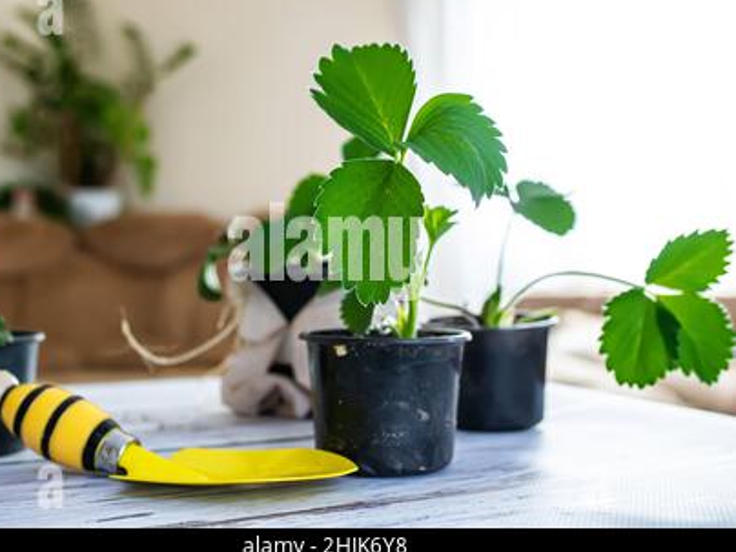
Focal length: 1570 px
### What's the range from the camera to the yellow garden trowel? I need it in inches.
35.8

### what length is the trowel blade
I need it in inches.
5.5

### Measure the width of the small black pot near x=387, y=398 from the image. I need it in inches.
3.6

